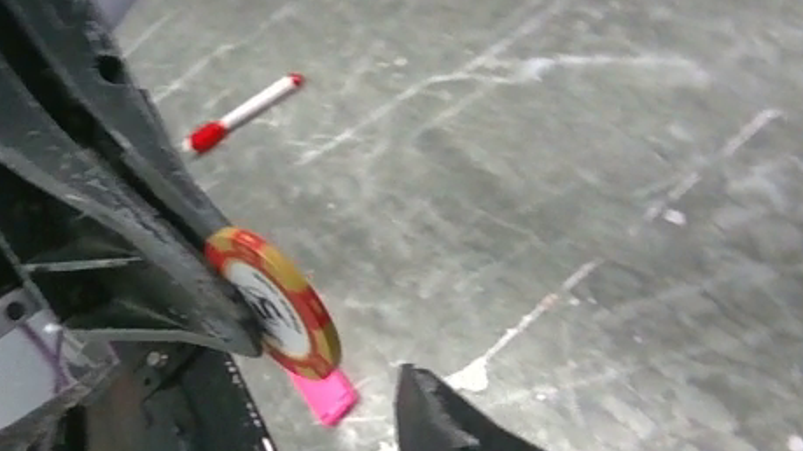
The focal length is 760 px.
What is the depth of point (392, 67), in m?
0.491
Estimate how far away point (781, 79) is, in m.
0.341
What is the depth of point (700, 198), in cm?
35.1
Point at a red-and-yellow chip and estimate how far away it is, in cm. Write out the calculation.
Location: (303, 343)
Edges: (230, 227), (326, 375)
Span in the image = sqrt((326 - 230)**2 + (375 - 227)**2) = 176 px
Actual span ~ 3.8 cm
Depth = focal length * actual span / span in the image = 760 * 3.8 / 176 = 16.4 cm
